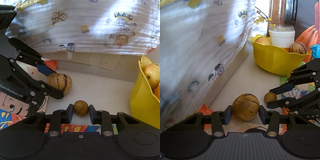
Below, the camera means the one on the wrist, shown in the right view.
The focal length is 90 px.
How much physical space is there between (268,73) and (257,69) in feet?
0.136

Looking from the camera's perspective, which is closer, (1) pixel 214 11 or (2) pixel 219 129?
(2) pixel 219 129

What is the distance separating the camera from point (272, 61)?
0.240 metres

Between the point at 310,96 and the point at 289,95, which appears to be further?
the point at 289,95

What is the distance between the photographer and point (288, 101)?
0.455 feet

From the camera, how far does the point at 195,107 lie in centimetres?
10.8

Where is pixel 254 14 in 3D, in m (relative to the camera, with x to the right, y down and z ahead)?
(0.041, -0.201, 0.226)

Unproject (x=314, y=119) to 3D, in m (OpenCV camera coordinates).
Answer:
(0.168, 0.088, 0.141)

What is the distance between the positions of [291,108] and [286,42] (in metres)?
0.186

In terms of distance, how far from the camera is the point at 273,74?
0.282 metres

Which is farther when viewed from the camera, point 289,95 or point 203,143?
point 289,95

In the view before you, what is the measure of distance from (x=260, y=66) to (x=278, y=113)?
21.2cm

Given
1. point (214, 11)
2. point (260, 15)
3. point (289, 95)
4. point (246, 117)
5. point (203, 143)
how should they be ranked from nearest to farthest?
point (203, 143) → point (214, 11) → point (246, 117) → point (289, 95) → point (260, 15)

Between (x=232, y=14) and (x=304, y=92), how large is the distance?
261 mm

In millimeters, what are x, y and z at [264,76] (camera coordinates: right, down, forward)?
(73, -11, 272)

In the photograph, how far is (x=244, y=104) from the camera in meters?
0.132

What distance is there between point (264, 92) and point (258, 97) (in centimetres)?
2.5

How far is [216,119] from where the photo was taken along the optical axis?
0.080 meters

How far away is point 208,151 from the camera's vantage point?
0.037 m

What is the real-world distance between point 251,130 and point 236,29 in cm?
18.4

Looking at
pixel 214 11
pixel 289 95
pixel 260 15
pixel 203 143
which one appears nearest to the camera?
pixel 203 143

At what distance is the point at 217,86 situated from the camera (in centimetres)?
19.8

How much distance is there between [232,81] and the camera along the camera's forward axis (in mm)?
245
